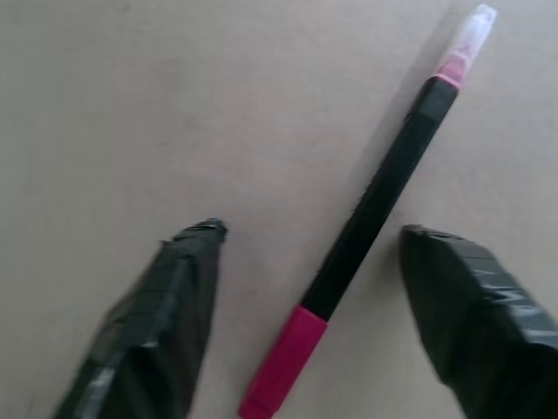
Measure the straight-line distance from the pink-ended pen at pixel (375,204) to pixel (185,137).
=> My estimate is 5.9cm.
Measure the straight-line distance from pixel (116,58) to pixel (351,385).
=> Around 11.9cm, point to point.
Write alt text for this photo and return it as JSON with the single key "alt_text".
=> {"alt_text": "A slim black pen-like stick with a bright pink end and a pale, clear-looking tip, lying diagonally between two dark gripper fingers."}
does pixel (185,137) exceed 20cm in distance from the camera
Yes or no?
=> no
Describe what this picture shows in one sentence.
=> Two dark gripper fingers reach in from the bottom of the view on either side of a thin black and pink pen-like object that lies on a plain pale surface.
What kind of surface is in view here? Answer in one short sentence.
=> It is a plain, flat surface in a pale greyish-beige colour.
